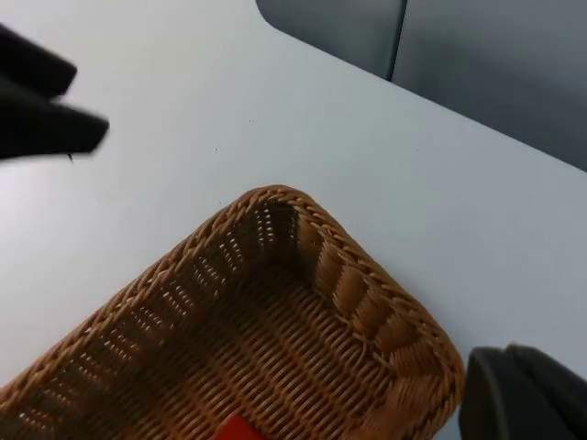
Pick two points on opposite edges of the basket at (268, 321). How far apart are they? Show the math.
True size ~ 15.1 cm
Opposite edges: (231, 203), (231, 413)
Apparent size = 413 - 203 = 210 px
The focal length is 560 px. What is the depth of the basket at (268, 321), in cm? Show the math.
Distance from the camera = focal length * true size / apparent size = 560 * 15.1 / 210 = 40.3 cm
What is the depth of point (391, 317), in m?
0.372
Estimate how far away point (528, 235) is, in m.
0.442
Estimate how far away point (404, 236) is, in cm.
44.7
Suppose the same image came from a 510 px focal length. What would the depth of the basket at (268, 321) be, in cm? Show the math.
Distance from the camera = focal length * true size / apparent size = 510 * 15.1 / 210 = 36.7 cm
